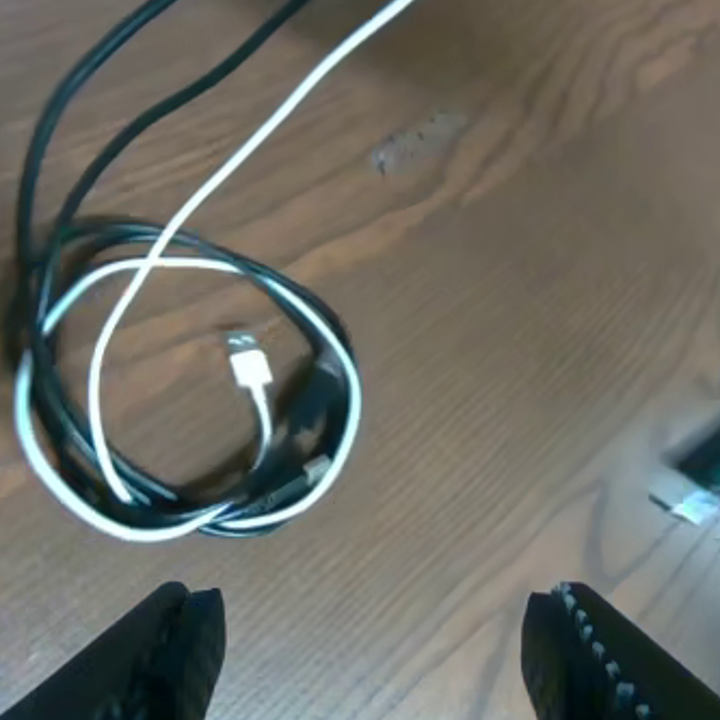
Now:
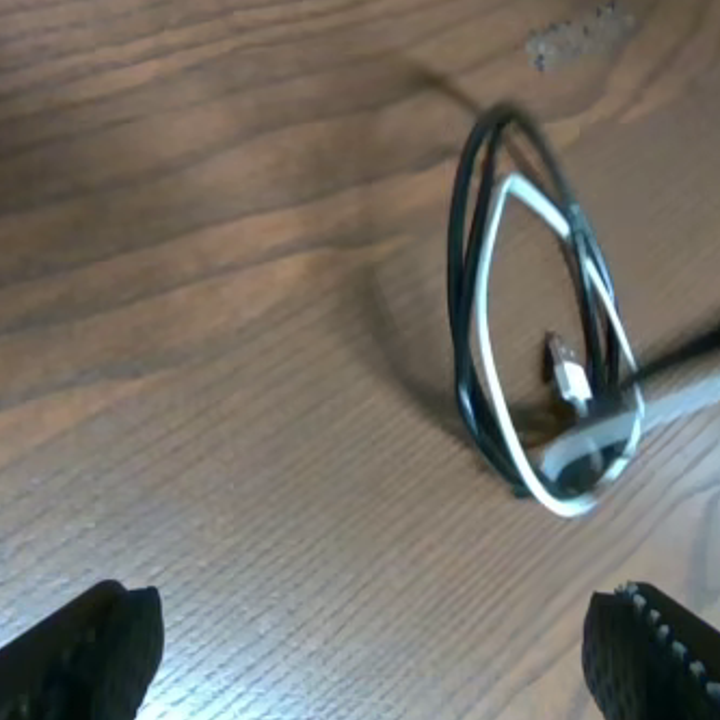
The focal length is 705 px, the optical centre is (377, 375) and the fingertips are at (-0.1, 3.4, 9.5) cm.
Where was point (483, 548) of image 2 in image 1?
[376, 554]
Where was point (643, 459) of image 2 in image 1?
[522, 472]
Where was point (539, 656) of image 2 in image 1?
[441, 643]
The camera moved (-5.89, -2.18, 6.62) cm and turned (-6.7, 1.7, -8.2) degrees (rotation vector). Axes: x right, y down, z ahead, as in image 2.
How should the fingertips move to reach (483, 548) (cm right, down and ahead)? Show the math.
Same point in image 1: (376, 554)
Lens distortion: small
With the camera's turn undone = (376, 554) rotated by (6.7, -1.7, 8.2) degrees = (336, 465)
Parallax in x = 336 - 483 = -147 px
Pixels from centre = 336 - 377 = -41 px
Depth = (focal length * move right - pixels from centre * move ahead) / parallax = (705 * (-5.89) - (-41) * 6.62) / (-147) = (-4152.45 - (-271.42)) / (-147) = -3881.03 / (-147) = 26.4 cm
Right of the camera = (x - centre x) * depth / focal length = (483 - 377) * 26.4 / 705 = 4.0 cm
Down from the camera = (y - centre y) * depth / focal length = (548 - 375) * 26.4 / 705 = 6.5 cm
From the fingertips = (right, down, depth) - fingertips = (4.0, 6.5, 26.4) - (-0.1, 3.4, 9.5) = (4.1, 3.1, 16.9) cm
Between the fingers? no
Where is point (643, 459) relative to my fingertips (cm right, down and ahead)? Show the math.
Same point in image 1: (522, 472)
Lens distortion: small
With the camera's turn undone = (522, 472) rotated by (6.7, -1.7, 8.2) degrees = (490, 407)
Parallax in x = 490 - 643 = -153 px
Pixels from centre = 490 - 377 = 113 px
Depth = (focal length * move right - pixels from centre * move ahead) / parallax = (705 * (-5.89) - 113 * 6.62) / (-153) = (-4152.45 - 748.06) / (-153) = -4900.51 / (-153) = 32.0 cm
Right of the camera = (x - centre x) * depth / focal length = (643 - 377) * 32.0 / 705 = 12.1 cm
Down from the camera = (y - centre y) * depth / focal length = (459 - 375) * 32.0 / 705 = 3.8 cm
From the fingertips = (right, down, depth) - fingertips = (12.1, 3.8, 32.0) - (-0.1, 3.4, 9.5) = (12.2, 0.4, 22.5) cm
Between the fingers? no
